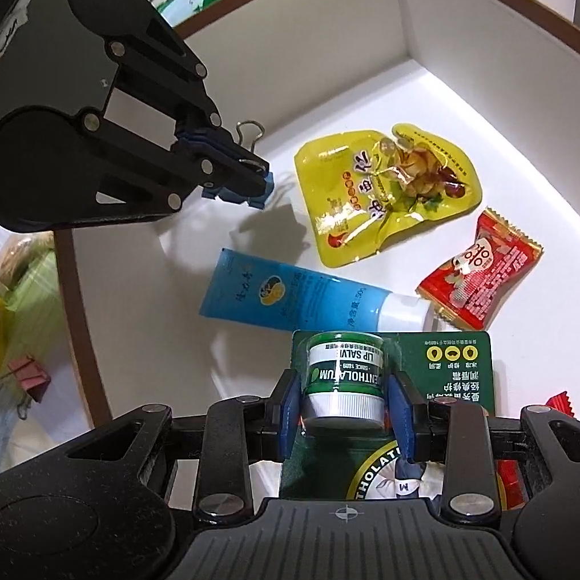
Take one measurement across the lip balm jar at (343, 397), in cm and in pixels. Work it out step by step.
Actual size ~ 3.5 cm
Edge pixels: (343, 332), (343, 435)
Apparent size = 435 - 332 = 103 px
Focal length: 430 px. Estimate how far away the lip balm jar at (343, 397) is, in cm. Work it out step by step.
Depth = focal length * actual size / apparent size = 430 * 3.5 / 103 = 14.6 cm
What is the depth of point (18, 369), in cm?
26.8
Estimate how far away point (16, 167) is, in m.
0.108
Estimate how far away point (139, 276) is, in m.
0.228
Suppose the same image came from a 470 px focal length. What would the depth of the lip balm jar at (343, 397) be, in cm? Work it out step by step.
Depth = focal length * actual size / apparent size = 470 * 3.5 / 103 = 16.0 cm
